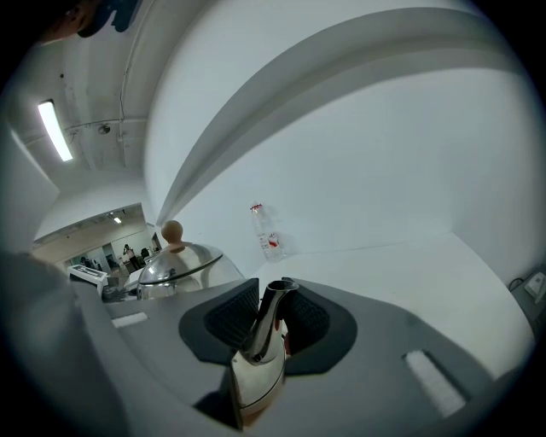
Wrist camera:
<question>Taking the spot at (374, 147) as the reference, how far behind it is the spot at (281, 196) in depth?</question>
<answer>24.6 centimetres</answer>
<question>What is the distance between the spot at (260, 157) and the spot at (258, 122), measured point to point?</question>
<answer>16.3 centimetres</answer>
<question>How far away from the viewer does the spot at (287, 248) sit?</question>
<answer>62.6 centimetres</answer>
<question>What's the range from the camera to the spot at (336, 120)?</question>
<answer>35.2 centimetres</answer>
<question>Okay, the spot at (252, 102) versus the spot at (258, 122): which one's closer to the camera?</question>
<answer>the spot at (252, 102)</answer>
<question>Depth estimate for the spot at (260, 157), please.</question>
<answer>56.0 centimetres</answer>
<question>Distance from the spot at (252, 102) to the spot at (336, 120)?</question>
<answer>34.4 centimetres</answer>
